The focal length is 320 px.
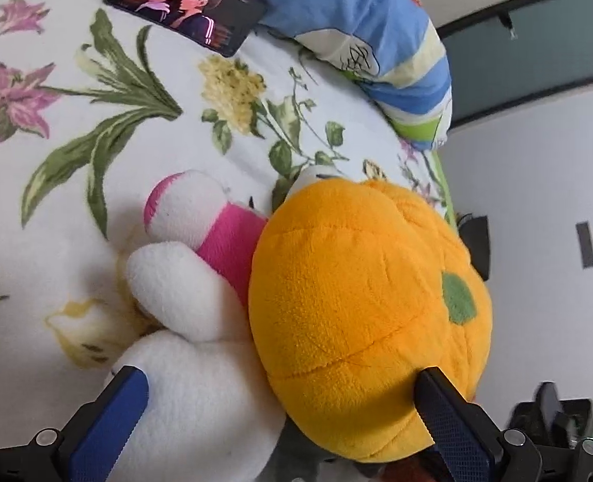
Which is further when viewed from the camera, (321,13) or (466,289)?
(321,13)

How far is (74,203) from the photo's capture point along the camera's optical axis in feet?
0.556

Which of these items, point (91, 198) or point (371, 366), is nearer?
point (371, 366)

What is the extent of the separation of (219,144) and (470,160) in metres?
1.982

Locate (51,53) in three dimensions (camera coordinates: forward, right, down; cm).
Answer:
(16.6, -19.1, -16.0)

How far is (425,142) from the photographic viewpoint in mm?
555

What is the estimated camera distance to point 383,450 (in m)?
0.111

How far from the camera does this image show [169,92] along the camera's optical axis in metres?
0.239

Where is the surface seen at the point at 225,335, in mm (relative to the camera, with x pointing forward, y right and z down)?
(130, -30, 40)

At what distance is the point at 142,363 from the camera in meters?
0.112

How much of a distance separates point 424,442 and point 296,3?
0.395 meters

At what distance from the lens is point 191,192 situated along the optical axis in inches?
5.91

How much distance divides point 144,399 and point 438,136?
612mm

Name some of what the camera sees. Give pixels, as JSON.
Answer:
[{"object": "dark picture card", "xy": [188, 2]}, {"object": "floral bedspread", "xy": [2, 183]}, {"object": "blue striped quilt", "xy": [338, 2]}]

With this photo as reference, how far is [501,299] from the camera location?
1.615 meters

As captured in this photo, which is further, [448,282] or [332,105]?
[332,105]

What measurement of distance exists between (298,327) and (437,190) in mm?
579

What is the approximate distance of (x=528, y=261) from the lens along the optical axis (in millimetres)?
1509
